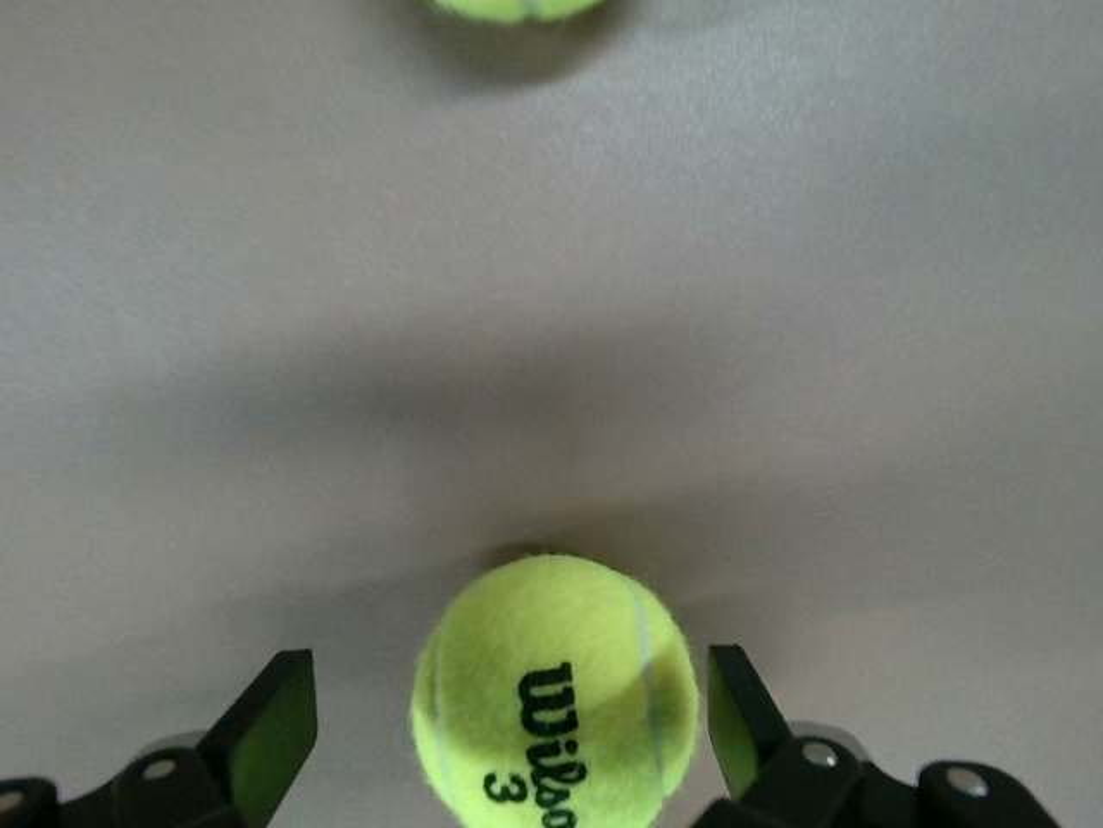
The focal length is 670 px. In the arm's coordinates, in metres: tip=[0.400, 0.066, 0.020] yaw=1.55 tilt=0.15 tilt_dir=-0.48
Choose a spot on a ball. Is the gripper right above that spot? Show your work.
Ball: pixel (557, 702)
Going straight down, the gripper lands at: (511, 659)
Gap right in the picture ~ 0.012 m
Gap up in the picture ~ 0.003 m
Picture right, in the arm's axes = (cos(yaw), sin(yaw)) = (cos(1.55), sin(1.55)) = (0.021, 1.000)
Picture up, in the arm's axes = (-sin(yaw), cos(yaw)) = (-1.000, 0.021)
Move = gap right * picture right + gap up * picture up = 0.012 * (0.021, 1.000) + 0.003 * (-1.000, 0.021) = (-0.003, 0.012) m
New position = tip + move = (0.400, 0.066) + (-0.003, 0.012) = (0.397, 0.078) m
Length of the move = sqrt((-0.003)**2 + 0.012**2) = 0.012 m
Lined up (within 0.02 m)? 0.012 < 0.02, so yes
